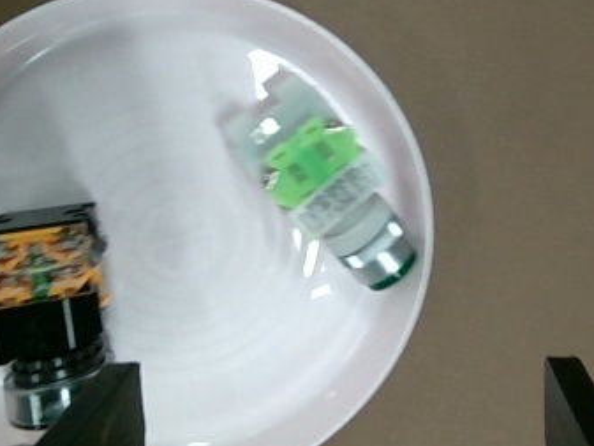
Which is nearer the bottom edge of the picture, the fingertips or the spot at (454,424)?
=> the spot at (454,424)
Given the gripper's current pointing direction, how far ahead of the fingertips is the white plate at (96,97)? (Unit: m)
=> 0.078 meters
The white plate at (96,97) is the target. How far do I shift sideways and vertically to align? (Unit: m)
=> left 0.089 meters, up 0.060 meters
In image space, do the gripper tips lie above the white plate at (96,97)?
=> no
